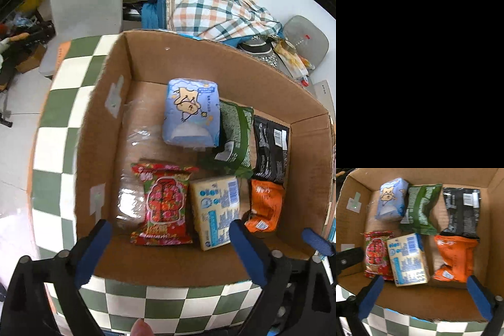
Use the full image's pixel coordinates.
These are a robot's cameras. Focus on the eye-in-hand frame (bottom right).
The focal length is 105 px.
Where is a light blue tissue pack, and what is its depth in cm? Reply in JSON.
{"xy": [391, 199], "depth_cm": 20.2}
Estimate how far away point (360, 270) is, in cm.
24.9
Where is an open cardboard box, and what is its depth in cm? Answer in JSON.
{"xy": [503, 233], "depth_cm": 14.2}
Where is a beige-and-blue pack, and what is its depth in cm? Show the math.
Location: (407, 258)
Endpoints: (402, 236), (413, 284)
Size in the image = sqrt((413 - 402)^2 + (284 - 236)^2) = 49 px
True size: about 9.3 cm
Distance = focal length * true size / size in the image = 105 * 9.3 / 49 = 19.9 cm
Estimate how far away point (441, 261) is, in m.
0.216
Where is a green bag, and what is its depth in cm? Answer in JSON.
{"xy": [422, 207], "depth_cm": 18.1}
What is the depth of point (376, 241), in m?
0.216
